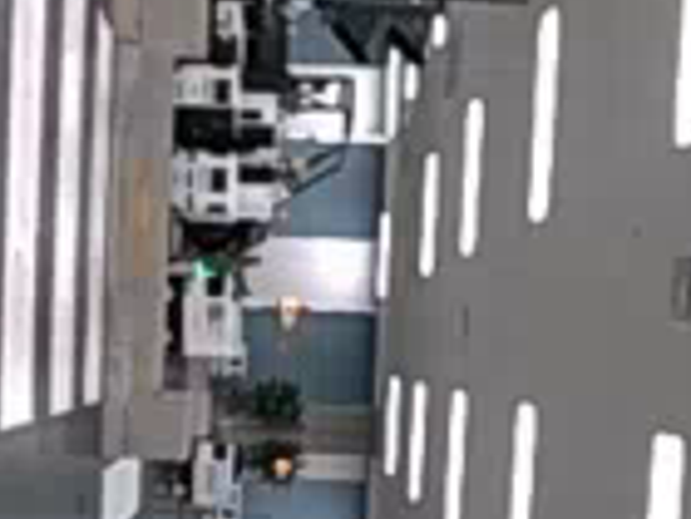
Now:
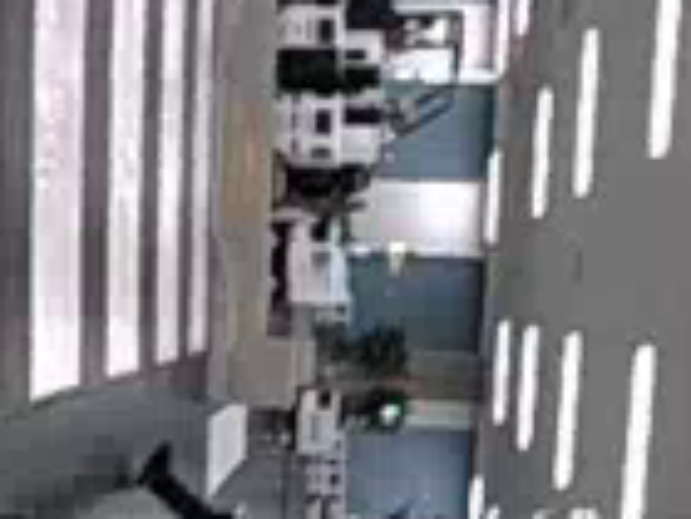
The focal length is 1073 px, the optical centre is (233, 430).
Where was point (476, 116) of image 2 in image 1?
[367, 175]
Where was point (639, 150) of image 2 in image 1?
[520, 213]
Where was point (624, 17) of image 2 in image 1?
[505, 88]
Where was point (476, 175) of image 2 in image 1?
[367, 233]
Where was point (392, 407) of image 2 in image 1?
[284, 461]
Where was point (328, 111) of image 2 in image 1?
[223, 168]
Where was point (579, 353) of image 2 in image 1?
[466, 409]
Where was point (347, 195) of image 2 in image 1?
[243, 250]
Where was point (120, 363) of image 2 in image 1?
[14, 415]
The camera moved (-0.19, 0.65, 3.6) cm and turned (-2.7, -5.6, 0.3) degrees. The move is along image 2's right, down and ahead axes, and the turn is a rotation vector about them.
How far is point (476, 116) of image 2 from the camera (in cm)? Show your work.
Same point in image 1: (367, 175)
Lens distortion: small
Without the rotation = (367, 175) rotated by (2.7, 5.6, -0.3) degrees = (476, 115)
Shift in y = 115 − 116 = -1 px, too small to triangulate
Estimated depth ≈ 1097.8 cm
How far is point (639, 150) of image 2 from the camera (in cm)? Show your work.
Same point in image 1: (520, 213)
Lens distortion: small
Without the rotation = (520, 213) rotated by (2.7, 5.6, -0.3) degrees = (638, 150)
Shift in x = 638 − 639 = -1 px, too small to triangulate
Estimated depth ≈ 674.2 cm
